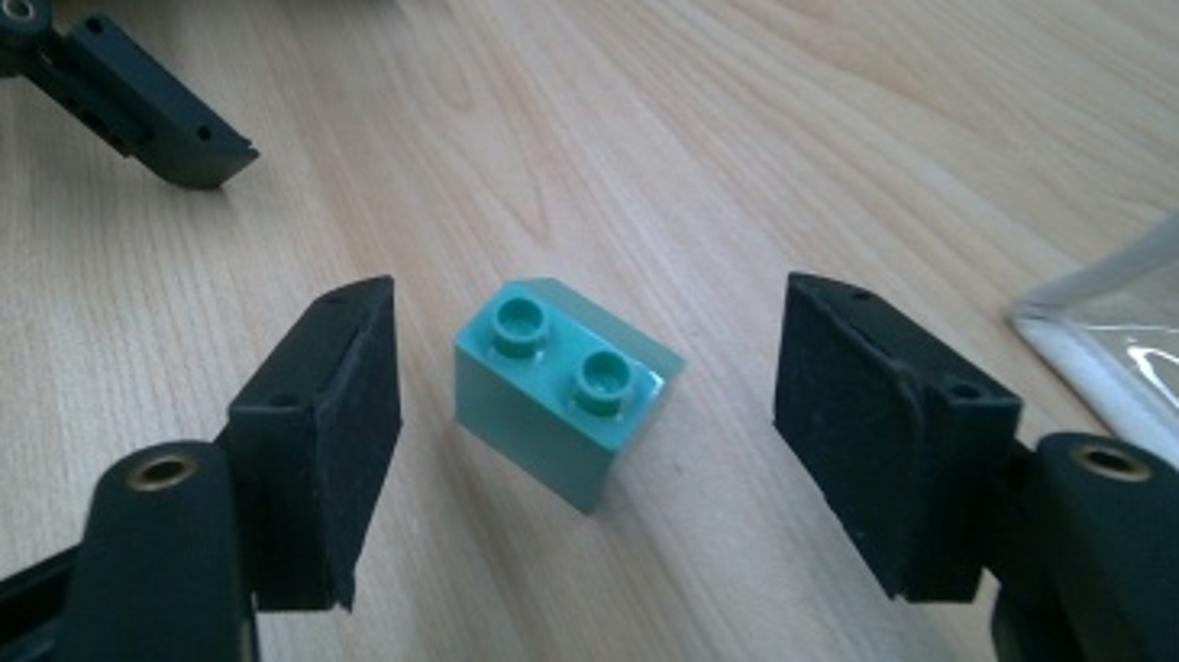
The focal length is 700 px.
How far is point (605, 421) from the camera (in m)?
0.107
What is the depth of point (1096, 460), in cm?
6.5
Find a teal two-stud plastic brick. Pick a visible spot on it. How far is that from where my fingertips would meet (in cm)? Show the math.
Where the fingertips would meet: at (587, 315), depth ≈ 11.2 cm
Teal two-stud plastic brick: at (563, 376), depth ≈ 11.0 cm
Ahead = object depth - fingertip depth = 11.0 - 11.2 = -0.2 cm
Right of the fingertips ≈ -0.4 cm
Down from the fingertips ≈ 0.9 cm
Total distance = sqrt(ahead^2 + right^2 + down^2) = sqrt((-0.2)^2 + (-0.4)^2 + 0.9^2) = 1.0 cm
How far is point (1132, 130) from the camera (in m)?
0.207
